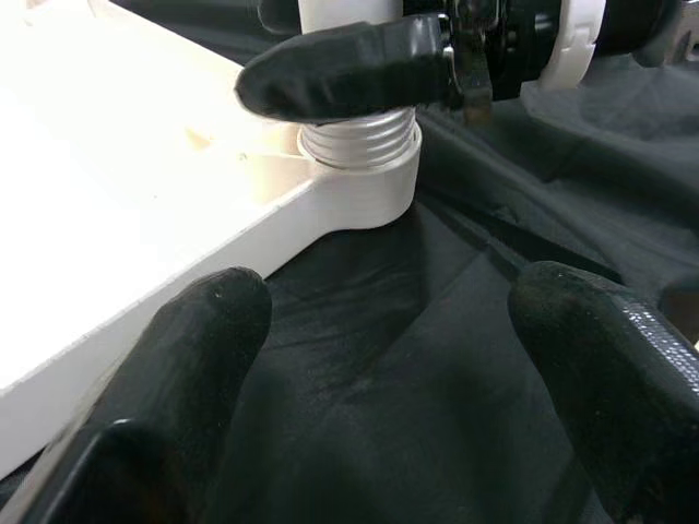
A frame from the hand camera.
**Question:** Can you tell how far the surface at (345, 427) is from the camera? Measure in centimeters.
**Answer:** Approx. 14.3 cm.

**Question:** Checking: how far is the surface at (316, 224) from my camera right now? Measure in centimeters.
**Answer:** Approx. 18.9 cm.

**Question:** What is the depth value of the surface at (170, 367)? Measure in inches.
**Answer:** Approx. 2.4 in.

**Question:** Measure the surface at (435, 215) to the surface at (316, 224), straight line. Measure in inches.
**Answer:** Approx. 2.4 in.

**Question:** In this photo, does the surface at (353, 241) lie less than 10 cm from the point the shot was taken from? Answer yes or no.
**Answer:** No.

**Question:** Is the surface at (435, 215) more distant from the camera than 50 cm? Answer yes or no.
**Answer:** No.

